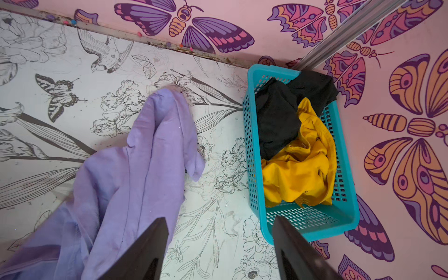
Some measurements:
Q: Am I to the right of the mustard-yellow t-shirt at (298, 174), meaning I should slide left? (yes/no)
A: No
Q: Could you estimate how far the teal basket at (308, 225) is from the camera?
A: About 13.3 inches
Q: State the distance between the gripper fingertips and the black t-shirt at (278, 120).
A: About 12.1 inches
Q: How much left-right adjustment before the fingers are lined up with the teal basket at (308, 225)?
A: 7.4 inches right
Q: Teleop check — nudging the hand 20 inches forward, would it still be short of the mustard-yellow t-shirt at (298, 174)? (yes/no)
A: No
